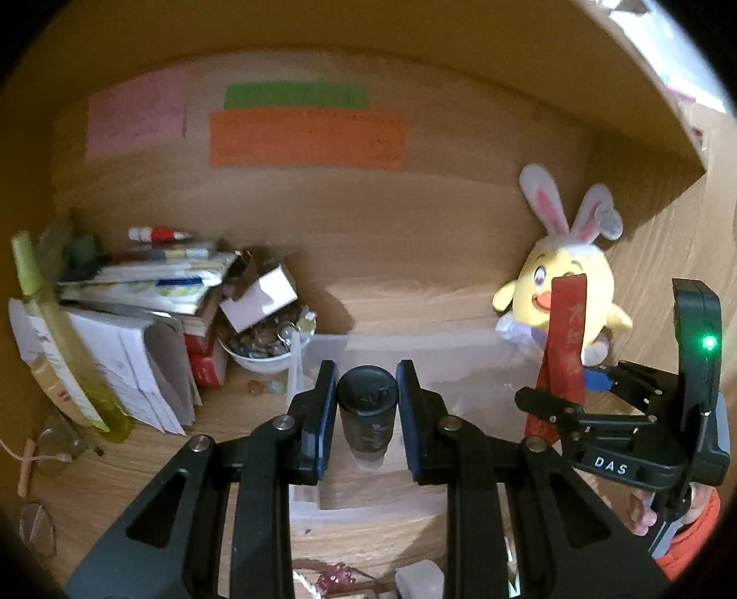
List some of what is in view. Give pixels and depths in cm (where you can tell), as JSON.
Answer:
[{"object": "yellow-green bottle", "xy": [59, 341]}, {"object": "clear plastic bin", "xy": [460, 363]}, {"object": "black cap", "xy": [367, 411], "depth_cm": 10.3}]

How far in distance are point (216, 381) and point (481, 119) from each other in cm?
41.4

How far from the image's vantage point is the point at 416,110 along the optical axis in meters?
0.253

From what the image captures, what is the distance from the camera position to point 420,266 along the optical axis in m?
0.361

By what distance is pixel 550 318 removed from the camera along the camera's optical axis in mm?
159

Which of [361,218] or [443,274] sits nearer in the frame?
[361,218]

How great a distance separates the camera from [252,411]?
25.4cm

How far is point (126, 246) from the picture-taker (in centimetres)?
24.0

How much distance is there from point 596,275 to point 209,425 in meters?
0.469

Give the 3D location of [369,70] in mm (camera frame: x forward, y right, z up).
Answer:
(219, 2, 232)

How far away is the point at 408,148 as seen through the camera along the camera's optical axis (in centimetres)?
27.6

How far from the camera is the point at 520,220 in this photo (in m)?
0.354

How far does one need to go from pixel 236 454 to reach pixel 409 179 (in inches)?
11.93

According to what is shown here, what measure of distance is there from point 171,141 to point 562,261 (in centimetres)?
46.9

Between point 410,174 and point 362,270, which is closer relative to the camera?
point 410,174

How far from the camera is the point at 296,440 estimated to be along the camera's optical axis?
0.248 feet

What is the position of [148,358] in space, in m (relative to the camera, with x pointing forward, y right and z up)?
(0.154, -0.157, -0.043)
